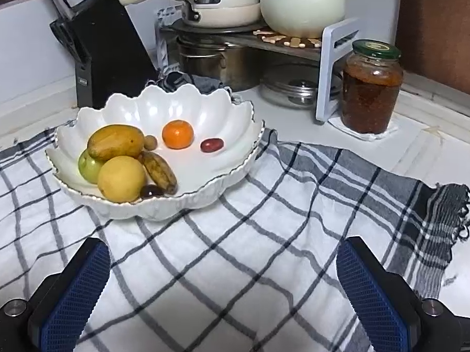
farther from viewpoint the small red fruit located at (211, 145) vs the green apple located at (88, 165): The small red fruit
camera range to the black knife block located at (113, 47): 55 cm
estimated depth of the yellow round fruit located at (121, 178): 35 cm
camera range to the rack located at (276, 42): 52 cm
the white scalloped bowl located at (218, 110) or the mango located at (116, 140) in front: The mango
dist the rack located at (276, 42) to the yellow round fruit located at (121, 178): 34 cm
